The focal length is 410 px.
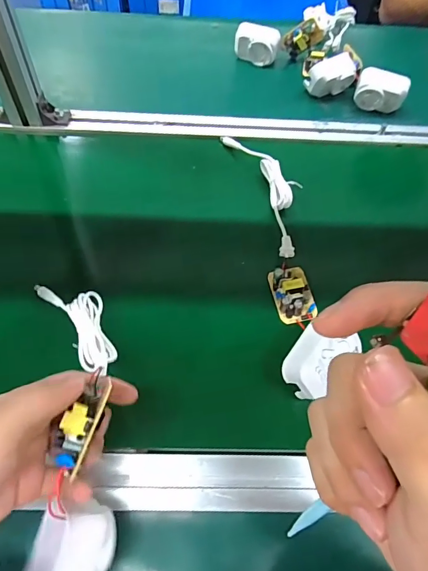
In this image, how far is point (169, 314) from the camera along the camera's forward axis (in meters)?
0.435

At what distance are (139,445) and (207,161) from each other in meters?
0.364

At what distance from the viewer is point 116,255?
52.4 centimetres

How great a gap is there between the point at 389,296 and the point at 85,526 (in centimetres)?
22.1

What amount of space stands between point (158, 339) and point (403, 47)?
79.2cm

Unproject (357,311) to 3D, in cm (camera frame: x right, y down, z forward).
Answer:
(5.1, 0.9, 14.4)

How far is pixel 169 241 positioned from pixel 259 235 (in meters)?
0.120

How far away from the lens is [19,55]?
478 millimetres

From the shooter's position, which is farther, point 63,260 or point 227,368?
point 63,260

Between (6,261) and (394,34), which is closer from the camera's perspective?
(6,261)

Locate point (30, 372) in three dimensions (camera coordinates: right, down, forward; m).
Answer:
(-0.196, 0.093, 0.435)

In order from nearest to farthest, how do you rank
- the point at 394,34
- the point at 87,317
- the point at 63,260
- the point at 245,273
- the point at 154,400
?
the point at 87,317 < the point at 154,400 < the point at 63,260 < the point at 245,273 < the point at 394,34

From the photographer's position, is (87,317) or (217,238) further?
(217,238)

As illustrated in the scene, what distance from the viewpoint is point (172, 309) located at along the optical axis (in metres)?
0.437

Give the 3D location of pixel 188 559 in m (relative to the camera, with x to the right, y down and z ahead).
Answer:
(-0.019, 0.203, 0.302)

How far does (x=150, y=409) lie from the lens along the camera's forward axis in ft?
1.326

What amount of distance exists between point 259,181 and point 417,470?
1.508ft

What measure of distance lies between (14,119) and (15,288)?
24.7 centimetres

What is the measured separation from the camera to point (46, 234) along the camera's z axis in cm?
47.5

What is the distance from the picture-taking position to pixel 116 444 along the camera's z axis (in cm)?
38.3

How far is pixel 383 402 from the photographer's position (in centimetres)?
12.2

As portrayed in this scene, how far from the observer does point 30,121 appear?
0.533 meters

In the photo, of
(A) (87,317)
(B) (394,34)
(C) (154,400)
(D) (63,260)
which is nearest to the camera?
(A) (87,317)
